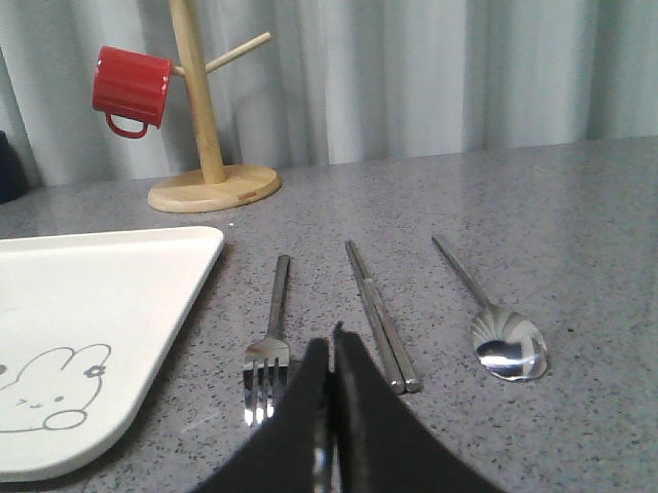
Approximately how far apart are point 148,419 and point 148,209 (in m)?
0.339

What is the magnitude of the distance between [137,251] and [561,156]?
18.93 inches

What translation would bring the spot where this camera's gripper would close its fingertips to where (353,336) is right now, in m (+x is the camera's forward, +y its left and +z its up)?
(-0.003, -0.003, 0.009)

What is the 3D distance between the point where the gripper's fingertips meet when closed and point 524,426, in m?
0.145

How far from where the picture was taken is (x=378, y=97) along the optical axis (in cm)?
64.3

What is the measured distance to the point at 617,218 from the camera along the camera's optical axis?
42.1cm

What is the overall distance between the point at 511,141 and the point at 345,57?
240 millimetres

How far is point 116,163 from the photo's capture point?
670mm

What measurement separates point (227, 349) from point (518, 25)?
1.713 feet

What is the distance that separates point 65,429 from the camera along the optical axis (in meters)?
0.243

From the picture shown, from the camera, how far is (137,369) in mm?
282

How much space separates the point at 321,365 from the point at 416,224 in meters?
0.361

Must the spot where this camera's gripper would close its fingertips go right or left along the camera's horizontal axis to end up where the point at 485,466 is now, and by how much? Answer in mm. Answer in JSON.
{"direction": "right", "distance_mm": 61}

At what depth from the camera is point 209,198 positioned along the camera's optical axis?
1.729 feet

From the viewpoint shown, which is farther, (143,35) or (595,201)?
(143,35)

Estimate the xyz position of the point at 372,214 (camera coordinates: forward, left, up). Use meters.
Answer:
(0.480, -0.045, 0.019)

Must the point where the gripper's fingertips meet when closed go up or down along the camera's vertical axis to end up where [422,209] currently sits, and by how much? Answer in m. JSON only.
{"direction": "up", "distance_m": 0.056}

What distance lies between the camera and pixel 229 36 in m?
0.613

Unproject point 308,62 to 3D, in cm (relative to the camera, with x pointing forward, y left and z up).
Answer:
(61.8, 2.0, 21.0)

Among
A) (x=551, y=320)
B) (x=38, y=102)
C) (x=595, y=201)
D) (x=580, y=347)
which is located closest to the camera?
(x=580, y=347)

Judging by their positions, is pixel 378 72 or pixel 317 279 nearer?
pixel 317 279

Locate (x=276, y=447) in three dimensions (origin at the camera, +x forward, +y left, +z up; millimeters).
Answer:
(72, 7, -30)

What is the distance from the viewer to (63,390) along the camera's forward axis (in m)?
0.270

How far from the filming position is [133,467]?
0.723 ft

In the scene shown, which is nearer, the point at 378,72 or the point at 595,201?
the point at 595,201

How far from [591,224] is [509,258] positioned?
0.315 ft

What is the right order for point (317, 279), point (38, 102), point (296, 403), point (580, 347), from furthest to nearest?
1. point (38, 102)
2. point (317, 279)
3. point (580, 347)
4. point (296, 403)
